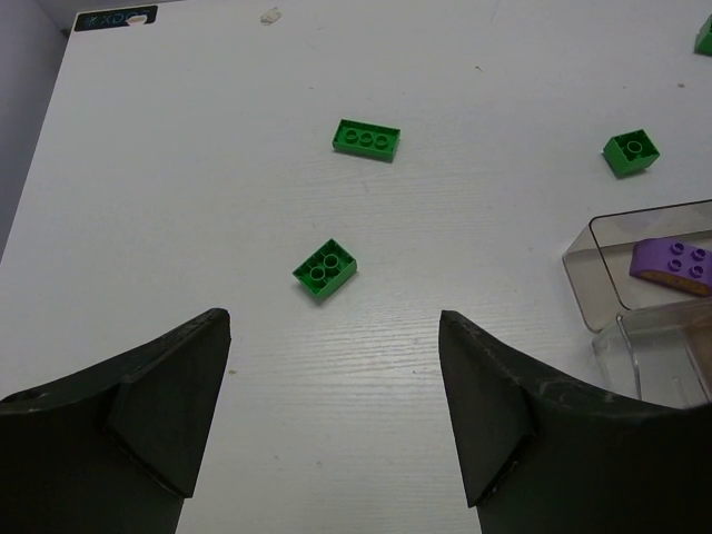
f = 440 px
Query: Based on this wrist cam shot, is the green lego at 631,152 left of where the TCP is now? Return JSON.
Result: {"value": false}
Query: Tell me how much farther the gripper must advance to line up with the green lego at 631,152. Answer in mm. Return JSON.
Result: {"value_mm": 256}
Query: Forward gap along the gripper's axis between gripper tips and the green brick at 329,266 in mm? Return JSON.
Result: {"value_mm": 170}
